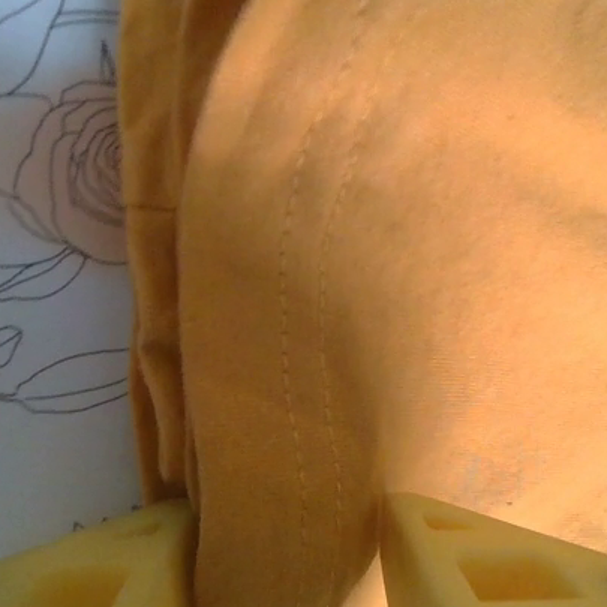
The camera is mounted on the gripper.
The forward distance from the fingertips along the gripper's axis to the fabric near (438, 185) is 3.1 cm.
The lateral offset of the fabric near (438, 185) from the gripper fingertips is 2.5 cm to the right.
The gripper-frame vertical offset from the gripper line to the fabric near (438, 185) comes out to 4.7 cm up.
